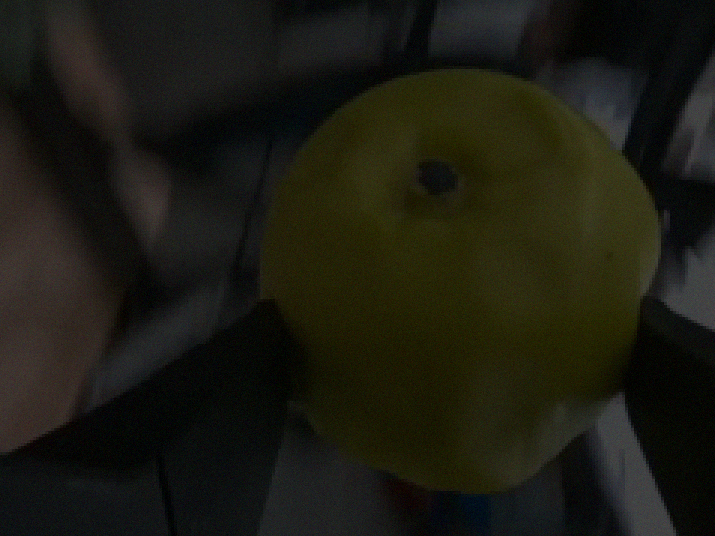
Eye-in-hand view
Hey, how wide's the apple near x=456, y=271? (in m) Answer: Best guess: 0.061m.
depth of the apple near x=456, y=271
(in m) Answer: 0.085m or so.
